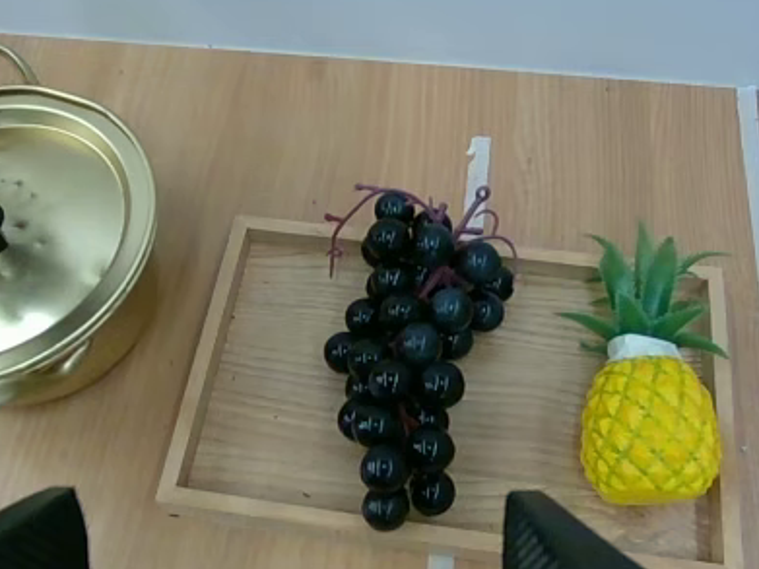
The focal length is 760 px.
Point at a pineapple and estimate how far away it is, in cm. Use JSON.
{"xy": [649, 418], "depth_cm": 30.9}
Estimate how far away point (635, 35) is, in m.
0.451
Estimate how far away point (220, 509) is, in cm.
33.9
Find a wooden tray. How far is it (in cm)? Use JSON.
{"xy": [261, 453], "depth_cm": 36.7}
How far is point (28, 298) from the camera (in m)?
0.338
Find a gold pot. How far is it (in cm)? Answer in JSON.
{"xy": [18, 331], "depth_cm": 33.2}
